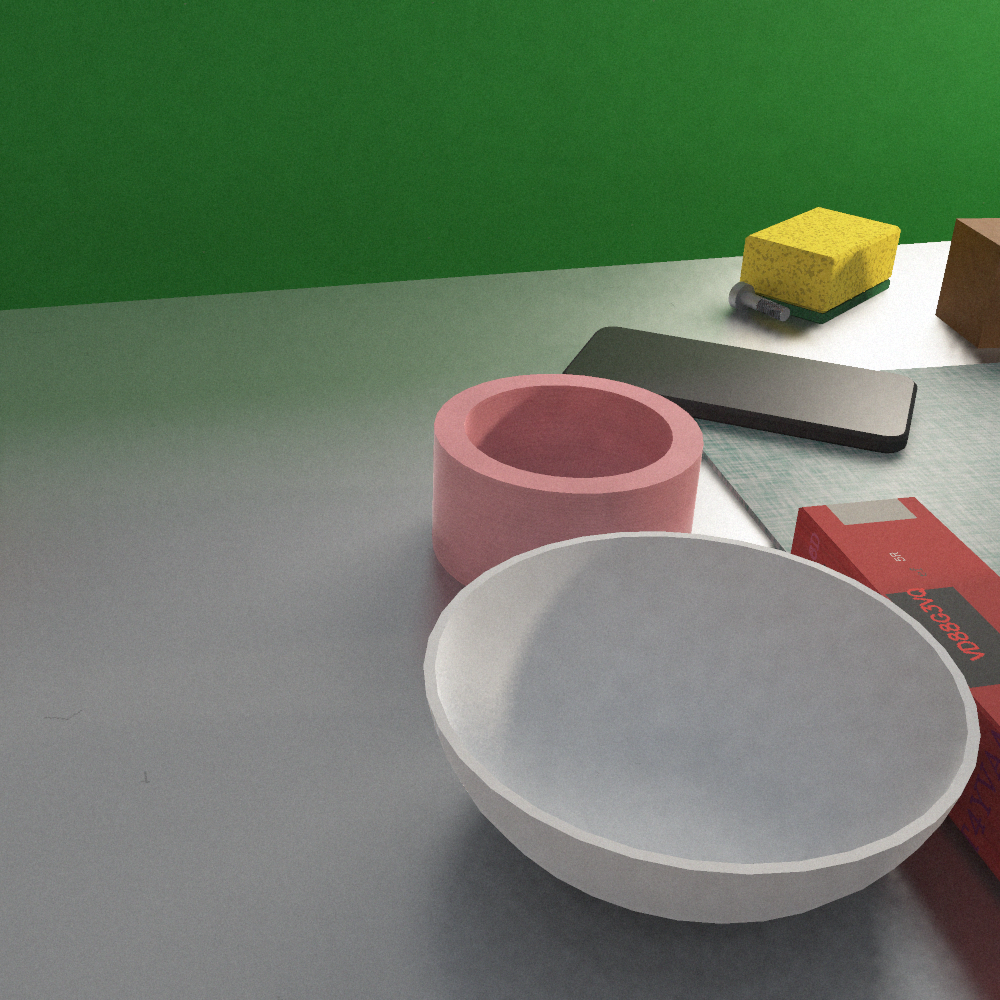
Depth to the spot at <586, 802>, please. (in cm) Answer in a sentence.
The spot at <586, 802> lies at roughly 35.5 centimeters from the camera.
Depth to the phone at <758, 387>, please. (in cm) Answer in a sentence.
The phone at <758, 387> lies at roughly 59.3 centimeters from the camera.
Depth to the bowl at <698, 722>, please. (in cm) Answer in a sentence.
The bowl at <698, 722> lies at roughly 38.7 centimeters from the camera.
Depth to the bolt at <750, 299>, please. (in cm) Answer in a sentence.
The bolt at <750, 299> lies at roughly 70.1 centimeters from the camera.
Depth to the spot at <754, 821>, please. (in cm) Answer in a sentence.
The spot at <754, 821> lies at roughly 35.2 centimeters from the camera.
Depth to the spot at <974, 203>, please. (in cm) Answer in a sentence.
The spot at <974, 203> lies at roughly 99.2 centimeters from the camera.
